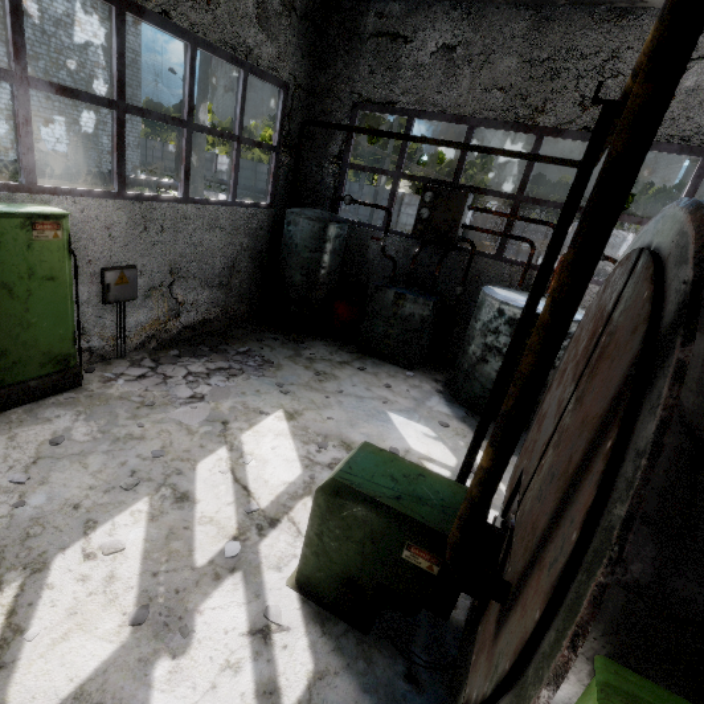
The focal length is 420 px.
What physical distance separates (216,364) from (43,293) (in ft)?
9.66

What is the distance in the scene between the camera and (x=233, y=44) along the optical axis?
24.0 ft

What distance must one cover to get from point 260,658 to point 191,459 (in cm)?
256

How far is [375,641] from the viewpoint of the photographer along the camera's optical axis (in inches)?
140

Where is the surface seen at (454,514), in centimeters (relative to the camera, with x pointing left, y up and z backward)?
(-79, -128, -332)

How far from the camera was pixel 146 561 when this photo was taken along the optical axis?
3715 mm

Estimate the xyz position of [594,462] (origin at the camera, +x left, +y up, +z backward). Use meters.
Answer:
(-0.97, -0.45, -1.76)

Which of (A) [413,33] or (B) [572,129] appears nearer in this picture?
(B) [572,129]

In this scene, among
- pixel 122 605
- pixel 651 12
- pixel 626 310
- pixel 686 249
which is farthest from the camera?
pixel 651 12

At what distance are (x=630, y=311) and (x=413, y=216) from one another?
42.0 meters

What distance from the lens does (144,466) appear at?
15.9 feet

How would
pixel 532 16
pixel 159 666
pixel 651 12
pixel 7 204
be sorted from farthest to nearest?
pixel 532 16
pixel 651 12
pixel 7 204
pixel 159 666

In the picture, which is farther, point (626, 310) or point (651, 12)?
point (651, 12)

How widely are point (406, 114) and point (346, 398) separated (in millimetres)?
6174

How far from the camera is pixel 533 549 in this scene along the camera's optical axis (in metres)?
2.17

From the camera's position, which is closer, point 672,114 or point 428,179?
point 672,114

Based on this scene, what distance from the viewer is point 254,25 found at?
762 centimetres

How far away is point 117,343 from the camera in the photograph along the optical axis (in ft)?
22.9

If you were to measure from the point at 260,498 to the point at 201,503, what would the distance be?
65 cm

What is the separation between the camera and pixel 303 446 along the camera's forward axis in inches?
234

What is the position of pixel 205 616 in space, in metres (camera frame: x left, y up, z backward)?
(1.23, -2.22, -3.39)

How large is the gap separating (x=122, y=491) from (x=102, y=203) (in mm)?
4185

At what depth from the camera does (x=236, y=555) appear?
13.1 ft
